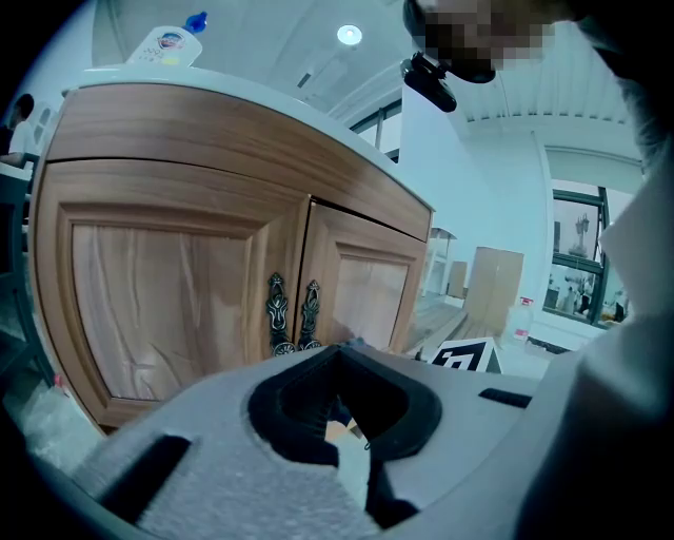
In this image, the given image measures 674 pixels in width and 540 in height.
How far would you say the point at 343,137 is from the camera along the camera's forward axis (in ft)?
0.500

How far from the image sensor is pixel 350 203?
0.178 metres

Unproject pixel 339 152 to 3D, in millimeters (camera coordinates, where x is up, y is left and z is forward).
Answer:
(130, -3, 156)

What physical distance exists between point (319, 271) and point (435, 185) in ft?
9.264

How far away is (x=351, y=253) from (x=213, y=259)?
0.481ft

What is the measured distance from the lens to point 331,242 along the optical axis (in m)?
0.171

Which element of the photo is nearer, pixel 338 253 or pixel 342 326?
pixel 338 253

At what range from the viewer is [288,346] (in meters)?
0.156

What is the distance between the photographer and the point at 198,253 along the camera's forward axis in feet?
0.344

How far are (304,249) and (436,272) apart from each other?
2.242 metres

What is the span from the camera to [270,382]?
6.1 centimetres

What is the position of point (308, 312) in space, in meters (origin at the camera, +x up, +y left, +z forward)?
(-0.049, 0.031, 0.168)

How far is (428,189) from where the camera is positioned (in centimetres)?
221.4

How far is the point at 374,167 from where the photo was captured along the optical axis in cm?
19.0

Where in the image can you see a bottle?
[166,45]

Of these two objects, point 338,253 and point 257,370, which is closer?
point 257,370

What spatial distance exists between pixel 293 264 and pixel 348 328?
135mm

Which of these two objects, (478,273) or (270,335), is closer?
(270,335)
